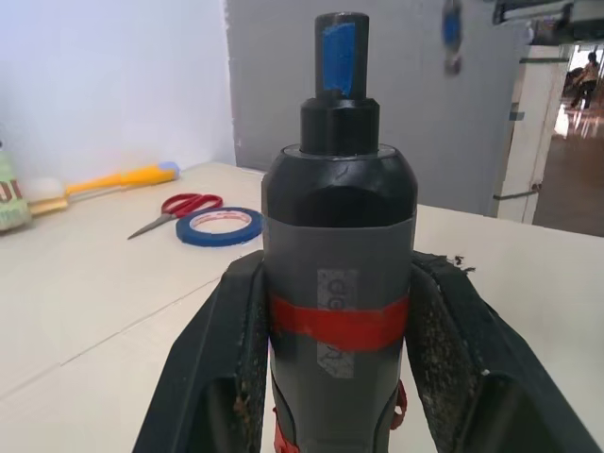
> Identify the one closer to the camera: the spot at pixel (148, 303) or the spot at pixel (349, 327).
the spot at pixel (349, 327)
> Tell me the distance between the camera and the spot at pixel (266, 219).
7.9 cm
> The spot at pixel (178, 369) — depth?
6.2 cm
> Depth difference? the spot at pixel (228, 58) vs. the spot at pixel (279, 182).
69.5 cm
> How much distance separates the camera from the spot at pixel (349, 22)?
6.8 cm
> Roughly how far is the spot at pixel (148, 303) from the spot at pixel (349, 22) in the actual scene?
30.5 cm
